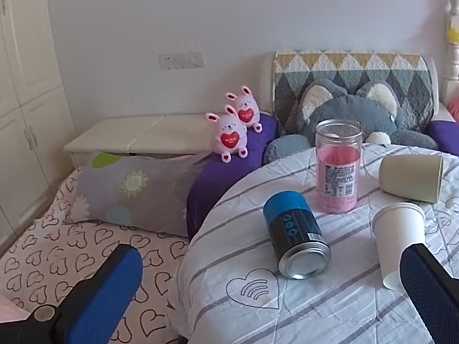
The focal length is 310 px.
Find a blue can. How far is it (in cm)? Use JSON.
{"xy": [302, 252], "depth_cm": 34.5}
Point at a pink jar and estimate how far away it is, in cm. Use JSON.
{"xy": [339, 140], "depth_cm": 43.2}
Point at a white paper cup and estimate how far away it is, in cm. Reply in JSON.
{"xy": [398, 226], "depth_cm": 35.1}
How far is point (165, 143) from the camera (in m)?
1.39
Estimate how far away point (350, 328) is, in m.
0.30
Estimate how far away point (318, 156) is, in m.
0.46
